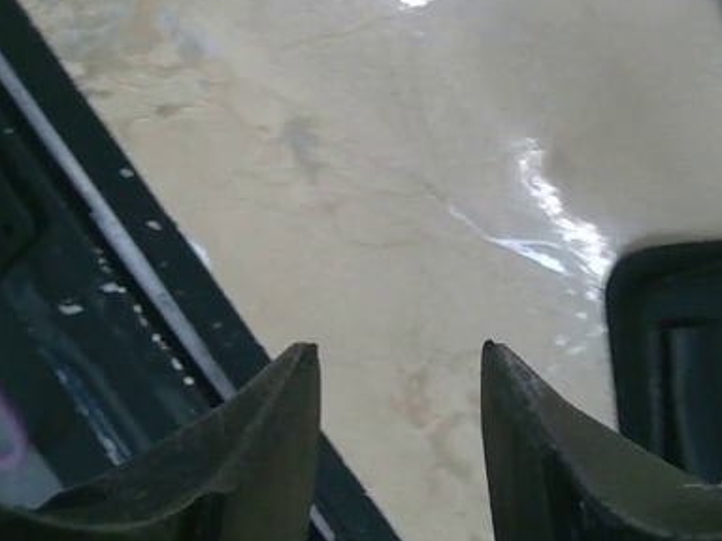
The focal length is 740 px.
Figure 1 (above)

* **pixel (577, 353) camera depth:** 0.25 m
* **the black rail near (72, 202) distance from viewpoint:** 0.33 m
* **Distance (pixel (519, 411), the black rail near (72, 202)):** 0.27 m
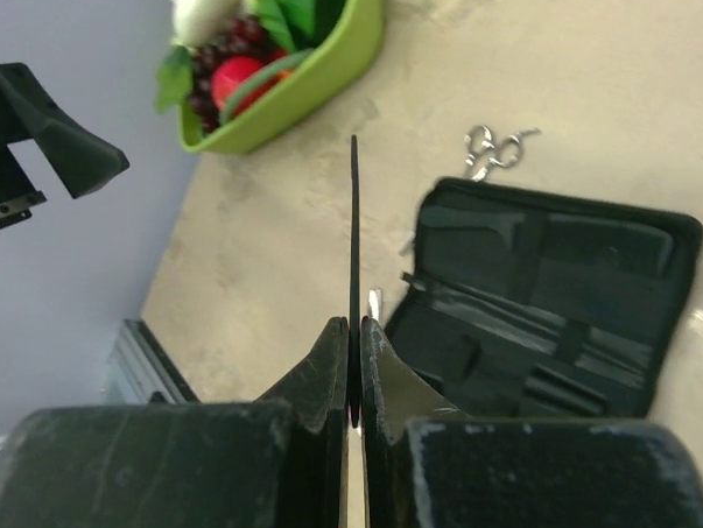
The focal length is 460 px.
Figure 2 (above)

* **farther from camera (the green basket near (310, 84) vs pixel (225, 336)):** pixel (225, 336)
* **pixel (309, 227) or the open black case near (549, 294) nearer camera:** the open black case near (549, 294)
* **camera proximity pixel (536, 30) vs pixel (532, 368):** pixel (532, 368)
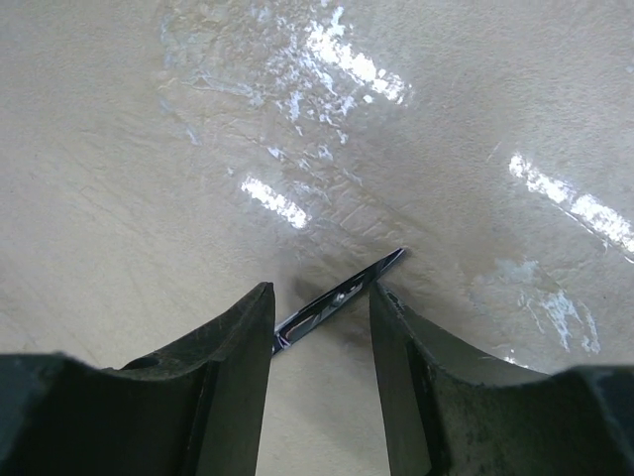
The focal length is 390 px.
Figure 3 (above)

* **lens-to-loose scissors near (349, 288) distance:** 0.15 m
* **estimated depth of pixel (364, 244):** 0.15 m
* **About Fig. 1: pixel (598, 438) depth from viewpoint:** 0.09 m
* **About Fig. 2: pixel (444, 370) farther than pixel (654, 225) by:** 0.08 m
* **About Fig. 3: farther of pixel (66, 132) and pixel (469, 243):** pixel (66, 132)
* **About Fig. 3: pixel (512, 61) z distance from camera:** 0.12 m
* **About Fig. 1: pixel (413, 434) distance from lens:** 0.29 m
